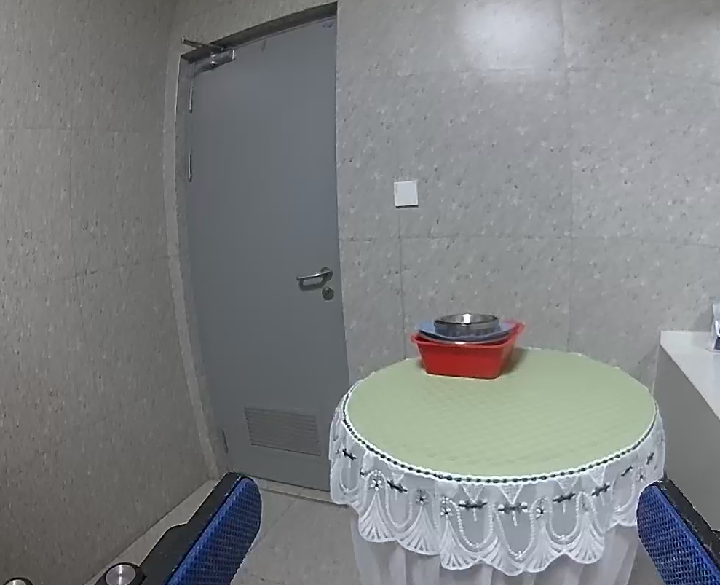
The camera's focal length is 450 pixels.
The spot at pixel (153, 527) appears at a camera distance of 1.91 m.
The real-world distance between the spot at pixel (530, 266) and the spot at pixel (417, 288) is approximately 0.44 m.
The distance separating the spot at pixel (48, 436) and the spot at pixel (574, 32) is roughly 2.49 m.
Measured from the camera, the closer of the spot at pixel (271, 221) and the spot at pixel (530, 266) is the spot at pixel (530, 266).
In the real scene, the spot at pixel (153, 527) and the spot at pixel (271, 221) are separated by 1.56 m, point to point.
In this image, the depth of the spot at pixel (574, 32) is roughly 1.37 m.
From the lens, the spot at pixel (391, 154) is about 1.71 m away.
